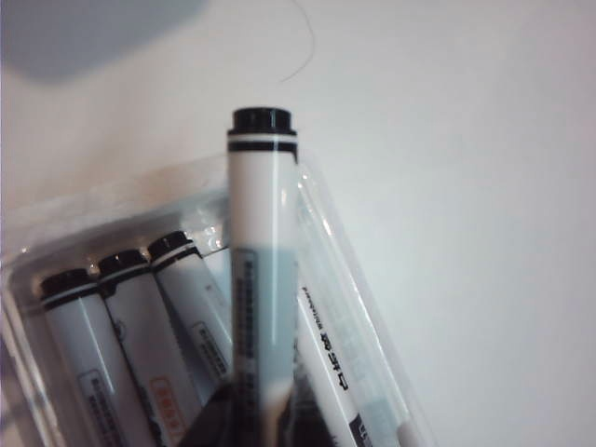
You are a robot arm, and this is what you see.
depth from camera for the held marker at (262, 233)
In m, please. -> 0.083 meters.
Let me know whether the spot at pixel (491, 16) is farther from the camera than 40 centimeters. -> No.
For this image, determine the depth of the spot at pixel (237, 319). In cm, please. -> 8.6 centimeters.
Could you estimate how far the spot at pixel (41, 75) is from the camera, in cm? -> 14.5 centimeters.
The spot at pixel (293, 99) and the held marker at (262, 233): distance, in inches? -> 4.4 inches.
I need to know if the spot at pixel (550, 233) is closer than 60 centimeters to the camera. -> Yes.
